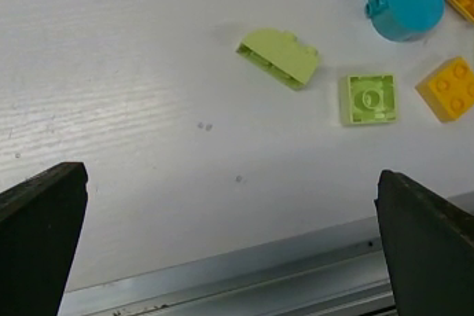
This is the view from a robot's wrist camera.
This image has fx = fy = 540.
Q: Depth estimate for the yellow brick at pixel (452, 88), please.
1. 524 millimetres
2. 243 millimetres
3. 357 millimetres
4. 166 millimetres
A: 3
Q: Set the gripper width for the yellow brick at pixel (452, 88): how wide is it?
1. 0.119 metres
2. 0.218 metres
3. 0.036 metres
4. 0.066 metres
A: 3
